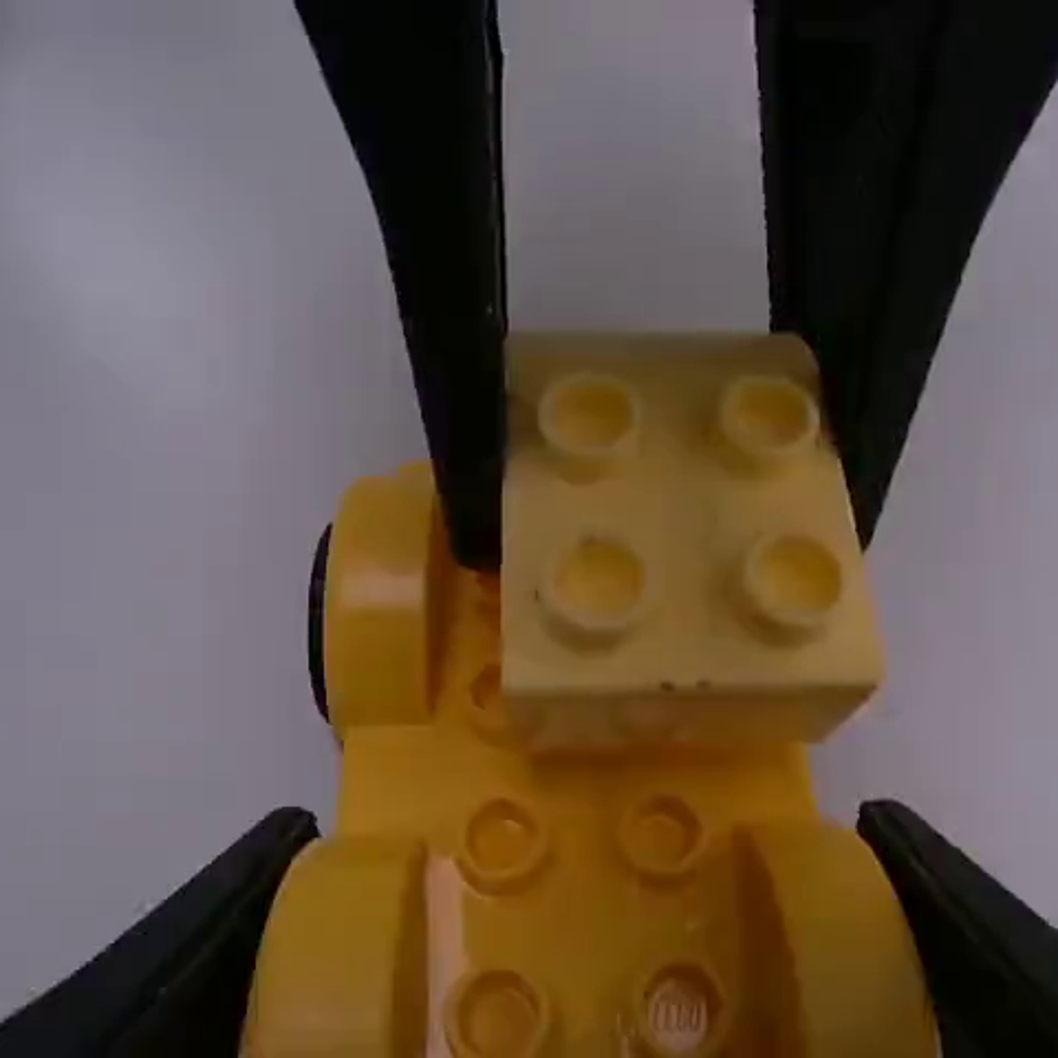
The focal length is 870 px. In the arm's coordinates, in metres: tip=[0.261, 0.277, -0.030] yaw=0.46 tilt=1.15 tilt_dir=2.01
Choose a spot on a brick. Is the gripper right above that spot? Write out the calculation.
Brick: pixel (691, 530)
Spot straight below the gripper: (599, 856)
Error right in the image ≈ 0.006 m
Error up in the image ≈ 0.015 m
Image right, in the arm's axes = (cos(yaw), sin(yaw)) = (cos(0.46), sin(0.46)) = (0.896, 0.444)
Image up, in the arm's axes = (-sin(yaw), cos(yaw)) = (-0.444, 0.896)
Move = error right × image right + error up × image up = 0.006 × (0.896, 0.444) + 0.015 × (-0.444, 0.896) = (-0.001, 0.016) m
Target = tip + move = (0.261, 0.277) + (-0.001, 0.016) = (0.260, 0.293) m
Distance to move = √((-0.001)² + 0.016²) = 0.016 m
Lined up (within 0.02 m)? 0.016 < 0.02, so yes
